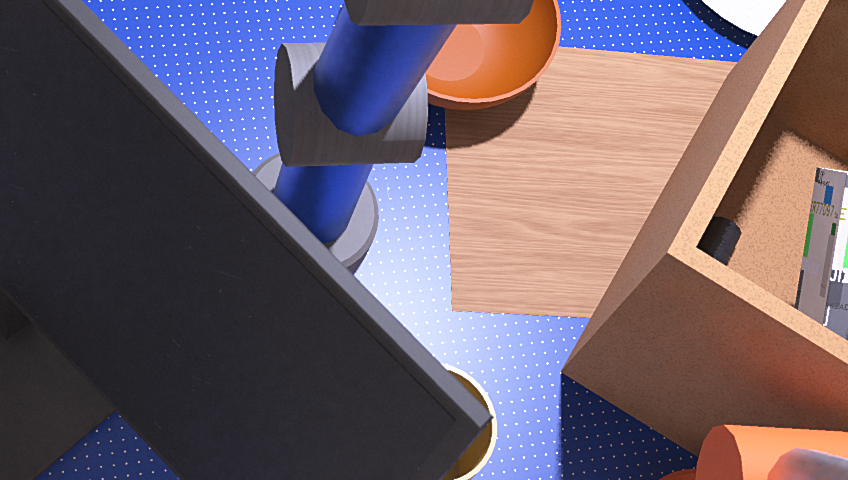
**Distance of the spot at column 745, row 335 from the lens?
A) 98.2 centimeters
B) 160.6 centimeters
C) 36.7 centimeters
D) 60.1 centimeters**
A)

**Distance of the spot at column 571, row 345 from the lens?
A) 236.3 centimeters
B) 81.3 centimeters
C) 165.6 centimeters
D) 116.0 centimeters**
D)

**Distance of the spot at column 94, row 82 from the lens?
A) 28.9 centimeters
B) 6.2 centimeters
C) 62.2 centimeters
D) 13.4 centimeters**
C)

